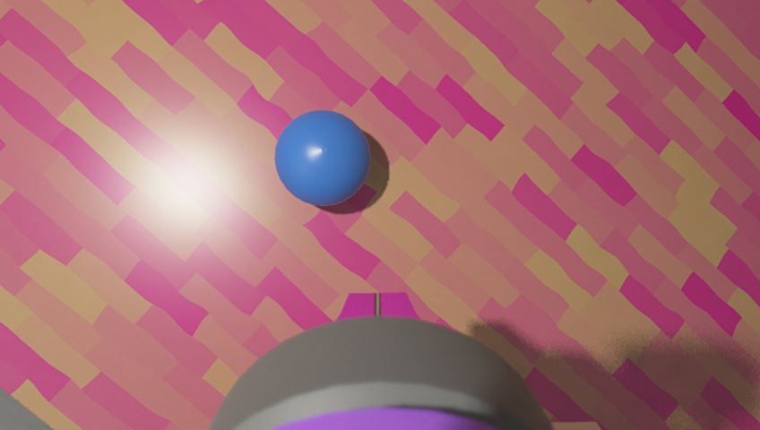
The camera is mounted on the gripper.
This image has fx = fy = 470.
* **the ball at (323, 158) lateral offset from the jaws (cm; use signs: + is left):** +3.4
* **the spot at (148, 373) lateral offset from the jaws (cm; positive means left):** +16.5
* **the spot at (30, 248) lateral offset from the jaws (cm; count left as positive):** +24.5
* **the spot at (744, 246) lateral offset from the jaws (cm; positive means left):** -32.0
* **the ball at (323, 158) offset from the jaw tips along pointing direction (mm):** 141
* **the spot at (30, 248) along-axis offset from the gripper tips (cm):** 16.6
